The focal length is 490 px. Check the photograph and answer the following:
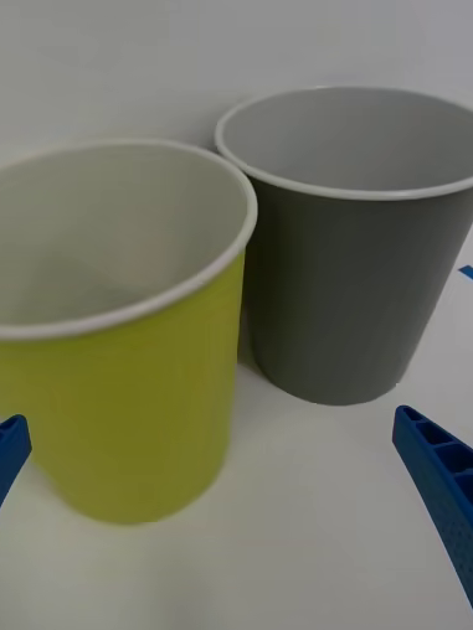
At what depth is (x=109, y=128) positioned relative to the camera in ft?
1.194

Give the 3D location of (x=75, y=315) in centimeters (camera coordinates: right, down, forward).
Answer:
(-13.9, 0.0, 41.5)

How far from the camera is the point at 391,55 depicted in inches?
18.31

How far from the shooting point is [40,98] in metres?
0.323

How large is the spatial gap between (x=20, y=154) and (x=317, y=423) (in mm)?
325

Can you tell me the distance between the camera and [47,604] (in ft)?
1.090

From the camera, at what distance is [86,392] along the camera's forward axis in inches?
9.52

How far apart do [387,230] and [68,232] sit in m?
0.238

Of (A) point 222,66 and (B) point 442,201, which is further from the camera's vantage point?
(A) point 222,66

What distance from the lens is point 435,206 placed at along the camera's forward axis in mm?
295

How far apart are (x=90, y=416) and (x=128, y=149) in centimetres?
19.8

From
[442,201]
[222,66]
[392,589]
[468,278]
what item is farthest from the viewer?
[468,278]

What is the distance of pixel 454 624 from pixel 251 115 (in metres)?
0.390

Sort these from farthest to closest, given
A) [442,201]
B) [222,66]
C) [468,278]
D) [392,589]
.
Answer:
[468,278], [222,66], [392,589], [442,201]

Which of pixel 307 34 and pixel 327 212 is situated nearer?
pixel 327 212

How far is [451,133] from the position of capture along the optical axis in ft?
1.292

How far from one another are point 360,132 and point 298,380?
23.2cm

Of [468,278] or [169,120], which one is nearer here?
[169,120]

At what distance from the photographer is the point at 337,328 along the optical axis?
378 mm

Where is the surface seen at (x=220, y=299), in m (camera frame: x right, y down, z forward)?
(-0.008, -0.008, 0.251)

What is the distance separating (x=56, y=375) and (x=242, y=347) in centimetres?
29.7

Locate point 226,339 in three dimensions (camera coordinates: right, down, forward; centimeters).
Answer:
(-0.6, 1.4, 29.1)

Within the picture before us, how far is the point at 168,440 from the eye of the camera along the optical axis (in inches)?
12.10
